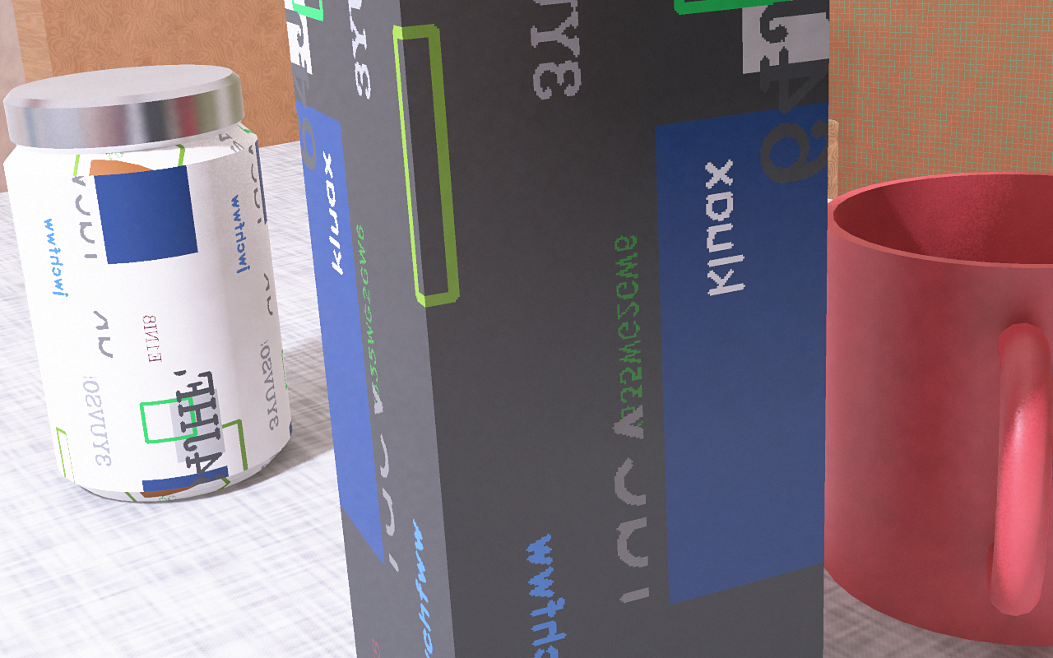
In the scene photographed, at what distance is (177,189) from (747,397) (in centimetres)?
20.5

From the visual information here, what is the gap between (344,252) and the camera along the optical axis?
253 millimetres

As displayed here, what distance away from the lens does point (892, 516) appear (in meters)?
0.324

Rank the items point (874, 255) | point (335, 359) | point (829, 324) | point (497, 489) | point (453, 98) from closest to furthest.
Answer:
point (453, 98) → point (497, 489) → point (335, 359) → point (874, 255) → point (829, 324)

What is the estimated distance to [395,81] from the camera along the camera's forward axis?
0.207m

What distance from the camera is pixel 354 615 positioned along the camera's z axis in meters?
0.300

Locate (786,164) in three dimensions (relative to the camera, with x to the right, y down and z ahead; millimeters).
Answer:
(43, -27, 231)

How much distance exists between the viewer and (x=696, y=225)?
0.227 m

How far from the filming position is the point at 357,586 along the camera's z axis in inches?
11.47

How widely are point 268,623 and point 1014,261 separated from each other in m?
0.215

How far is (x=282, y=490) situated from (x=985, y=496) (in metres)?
0.206

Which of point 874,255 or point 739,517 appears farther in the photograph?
point 874,255

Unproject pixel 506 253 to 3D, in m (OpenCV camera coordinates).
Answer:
(-0.003, -0.012, 0.215)

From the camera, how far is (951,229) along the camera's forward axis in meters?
0.375

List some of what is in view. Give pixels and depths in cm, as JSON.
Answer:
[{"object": "mug", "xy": [943, 403], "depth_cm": 30.6}]

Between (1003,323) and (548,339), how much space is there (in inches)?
4.75

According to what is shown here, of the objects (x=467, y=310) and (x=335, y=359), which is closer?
(x=467, y=310)

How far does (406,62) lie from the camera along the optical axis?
201 millimetres
